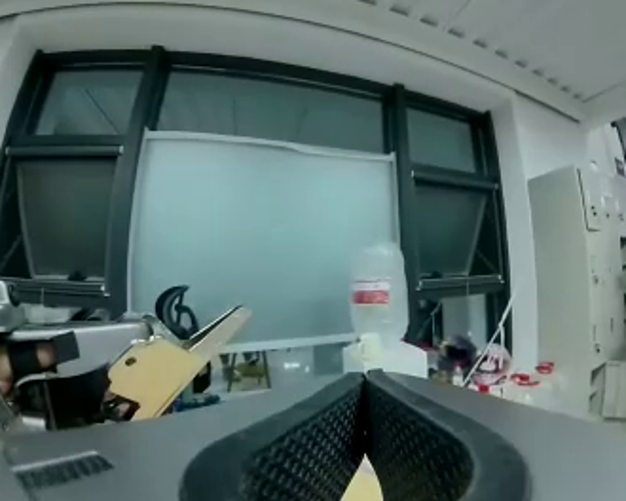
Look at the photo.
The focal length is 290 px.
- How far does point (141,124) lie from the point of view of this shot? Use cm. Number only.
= 145.7
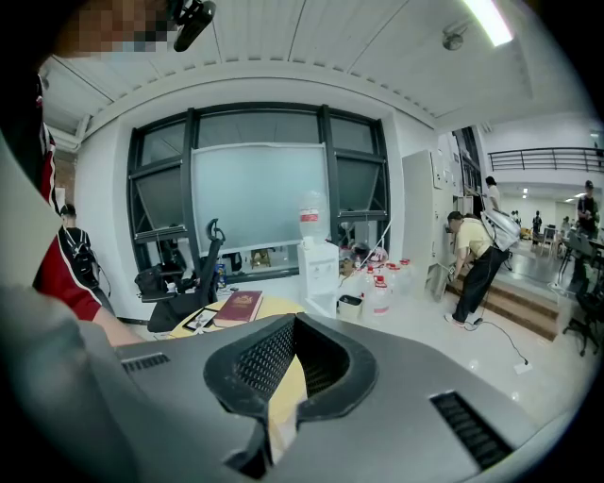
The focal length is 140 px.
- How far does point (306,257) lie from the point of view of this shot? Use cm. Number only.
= 111.0
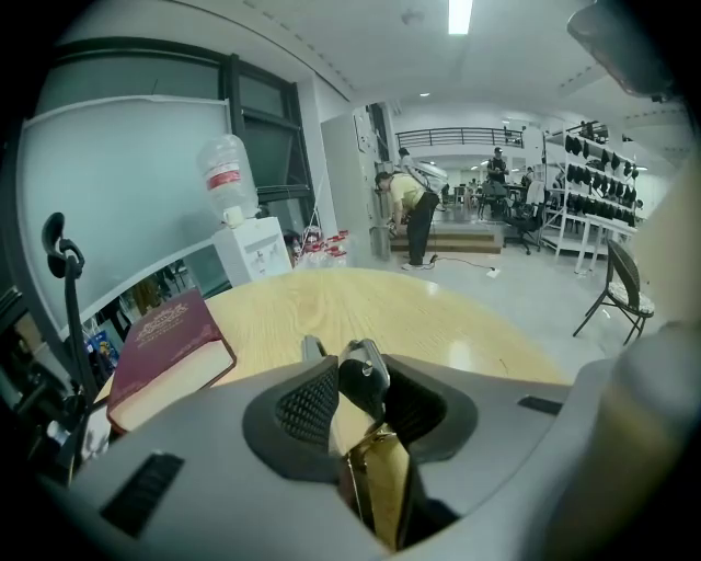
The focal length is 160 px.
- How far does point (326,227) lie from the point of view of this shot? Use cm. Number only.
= 200.1
